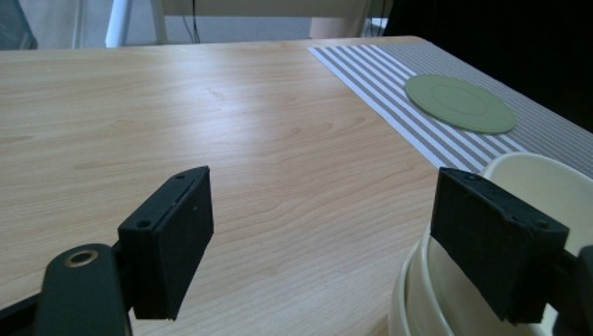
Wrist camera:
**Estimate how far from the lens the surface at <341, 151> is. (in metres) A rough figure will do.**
0.32 metres

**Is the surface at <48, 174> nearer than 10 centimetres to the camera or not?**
no

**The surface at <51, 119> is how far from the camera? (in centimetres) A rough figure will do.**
29 centimetres

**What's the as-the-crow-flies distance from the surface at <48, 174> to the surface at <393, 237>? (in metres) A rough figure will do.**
0.29 metres

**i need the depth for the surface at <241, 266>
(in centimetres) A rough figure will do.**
21 centimetres

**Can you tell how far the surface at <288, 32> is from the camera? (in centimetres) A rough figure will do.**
203 centimetres

